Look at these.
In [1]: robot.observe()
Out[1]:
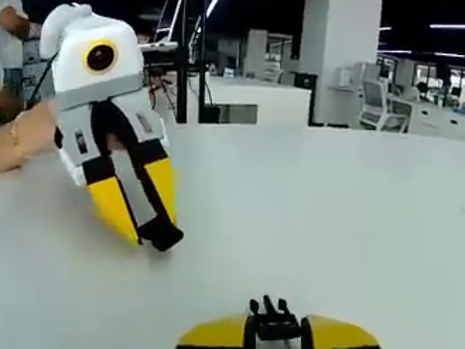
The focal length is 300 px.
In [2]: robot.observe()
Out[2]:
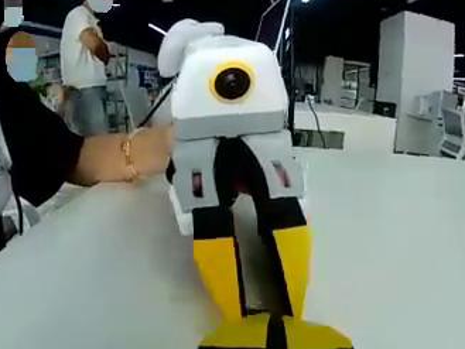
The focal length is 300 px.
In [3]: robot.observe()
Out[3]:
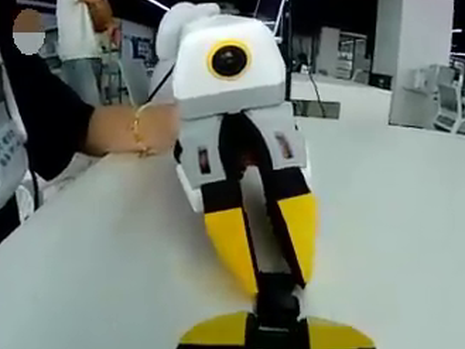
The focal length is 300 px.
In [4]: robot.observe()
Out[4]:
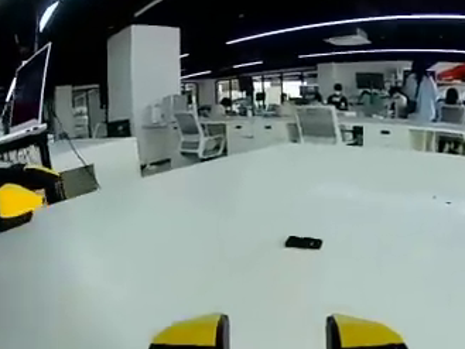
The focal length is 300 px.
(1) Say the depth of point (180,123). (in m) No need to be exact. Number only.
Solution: 3.4
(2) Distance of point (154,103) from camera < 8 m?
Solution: yes
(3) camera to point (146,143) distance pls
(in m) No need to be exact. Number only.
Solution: 4.1
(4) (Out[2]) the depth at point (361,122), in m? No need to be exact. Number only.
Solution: 1.8
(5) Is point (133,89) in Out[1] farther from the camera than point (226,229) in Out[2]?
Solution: yes
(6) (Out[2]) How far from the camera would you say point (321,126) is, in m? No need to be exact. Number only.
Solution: 1.9
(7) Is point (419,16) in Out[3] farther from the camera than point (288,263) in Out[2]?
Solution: yes
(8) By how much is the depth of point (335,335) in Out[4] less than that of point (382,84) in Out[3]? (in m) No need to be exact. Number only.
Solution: 3.5
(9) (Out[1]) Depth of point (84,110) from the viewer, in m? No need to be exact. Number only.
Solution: 0.2
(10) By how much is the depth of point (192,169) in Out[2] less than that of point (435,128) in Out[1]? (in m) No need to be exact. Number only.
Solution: 1.9
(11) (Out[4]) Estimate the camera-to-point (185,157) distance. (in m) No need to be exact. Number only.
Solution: 3.5
